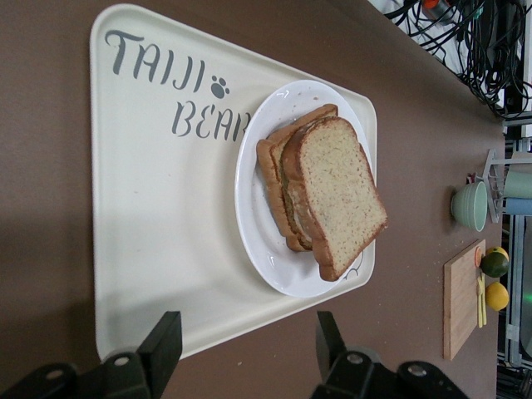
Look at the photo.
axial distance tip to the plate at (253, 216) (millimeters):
160
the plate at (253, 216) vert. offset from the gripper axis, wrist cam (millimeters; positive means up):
35
